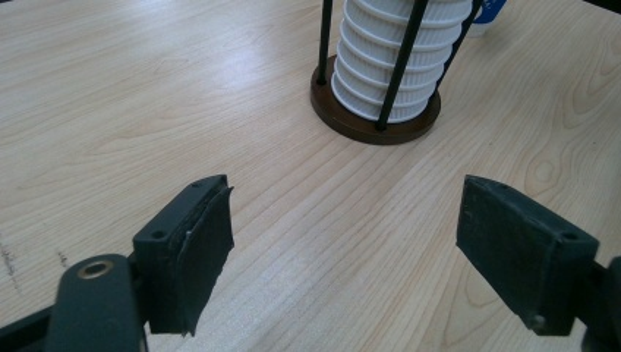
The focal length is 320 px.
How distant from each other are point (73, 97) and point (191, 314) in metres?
0.246

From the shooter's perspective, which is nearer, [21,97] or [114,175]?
[114,175]

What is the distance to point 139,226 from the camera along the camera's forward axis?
0.598 ft

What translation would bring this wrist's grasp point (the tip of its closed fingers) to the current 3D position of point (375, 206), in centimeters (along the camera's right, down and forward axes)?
(3.2, 1.2, 9.1)

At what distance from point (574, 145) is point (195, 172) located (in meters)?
0.295

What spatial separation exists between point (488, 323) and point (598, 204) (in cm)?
13.4

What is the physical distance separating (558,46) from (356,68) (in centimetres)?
29.3

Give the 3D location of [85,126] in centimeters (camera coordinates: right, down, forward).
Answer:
(-16.0, -3.5, 22.3)

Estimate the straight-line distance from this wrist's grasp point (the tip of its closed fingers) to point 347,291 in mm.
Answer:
80

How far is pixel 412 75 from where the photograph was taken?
0.668ft

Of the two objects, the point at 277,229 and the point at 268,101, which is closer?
the point at 277,229

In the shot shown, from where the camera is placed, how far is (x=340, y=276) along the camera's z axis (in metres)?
0.176

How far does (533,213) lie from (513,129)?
0.744 ft

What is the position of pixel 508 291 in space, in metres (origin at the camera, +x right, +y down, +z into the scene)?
(0.048, 0.028, 0.076)

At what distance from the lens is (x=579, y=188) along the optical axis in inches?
8.99

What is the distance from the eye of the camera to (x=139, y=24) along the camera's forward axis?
1.004 feet

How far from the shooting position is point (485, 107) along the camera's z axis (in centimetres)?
27.5

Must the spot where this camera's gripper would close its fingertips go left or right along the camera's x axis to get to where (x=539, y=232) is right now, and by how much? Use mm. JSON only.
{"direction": "right", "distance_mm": 39}

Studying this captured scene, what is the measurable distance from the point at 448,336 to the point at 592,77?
32.4 cm

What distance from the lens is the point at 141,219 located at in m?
0.185

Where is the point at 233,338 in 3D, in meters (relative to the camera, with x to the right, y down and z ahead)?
(-0.038, 0.078, 0.153)

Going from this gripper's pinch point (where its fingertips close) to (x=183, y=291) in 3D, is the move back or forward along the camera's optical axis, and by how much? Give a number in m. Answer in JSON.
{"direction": "back", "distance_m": 0.045}

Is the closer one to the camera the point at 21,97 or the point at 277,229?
the point at 277,229

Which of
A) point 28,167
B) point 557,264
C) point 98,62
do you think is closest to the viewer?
point 557,264

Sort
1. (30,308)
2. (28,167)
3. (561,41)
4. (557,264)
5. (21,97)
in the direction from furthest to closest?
(561,41) > (21,97) > (28,167) > (30,308) > (557,264)

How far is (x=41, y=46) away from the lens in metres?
0.273

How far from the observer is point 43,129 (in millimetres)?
219
